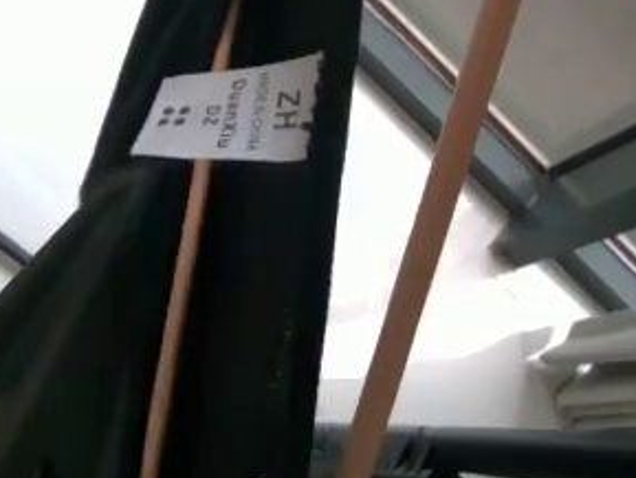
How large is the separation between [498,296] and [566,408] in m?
0.24

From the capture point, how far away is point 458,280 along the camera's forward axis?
1295 mm

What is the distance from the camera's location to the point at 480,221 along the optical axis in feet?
4.41

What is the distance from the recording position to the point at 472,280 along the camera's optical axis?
4.284ft

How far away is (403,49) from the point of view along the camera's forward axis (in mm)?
1316

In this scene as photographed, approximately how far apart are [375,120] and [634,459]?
1.11 meters

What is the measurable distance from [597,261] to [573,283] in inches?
2.86

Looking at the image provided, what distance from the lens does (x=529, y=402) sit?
129.4 centimetres

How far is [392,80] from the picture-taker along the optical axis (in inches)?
51.46

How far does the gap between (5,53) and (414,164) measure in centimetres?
70.5

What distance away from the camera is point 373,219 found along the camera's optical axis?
125.7 cm

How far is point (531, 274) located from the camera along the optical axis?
53.50 inches

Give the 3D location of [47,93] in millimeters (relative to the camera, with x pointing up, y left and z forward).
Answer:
(218, 401, 1075)

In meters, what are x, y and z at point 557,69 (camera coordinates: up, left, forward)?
(0.295, -0.419, 1.190)

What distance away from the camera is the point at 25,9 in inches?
42.87

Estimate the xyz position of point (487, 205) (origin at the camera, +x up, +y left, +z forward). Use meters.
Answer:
(0.065, -0.331, 1.356)
